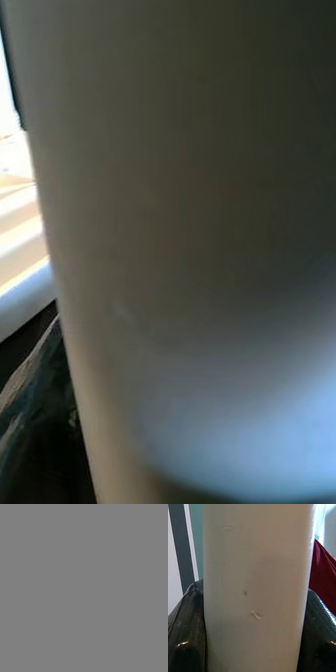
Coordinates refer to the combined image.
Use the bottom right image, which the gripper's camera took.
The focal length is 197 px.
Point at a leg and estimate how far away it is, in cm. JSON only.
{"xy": [256, 580], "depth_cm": 5.5}
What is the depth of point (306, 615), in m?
0.062
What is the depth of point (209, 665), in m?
0.065
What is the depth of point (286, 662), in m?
0.061
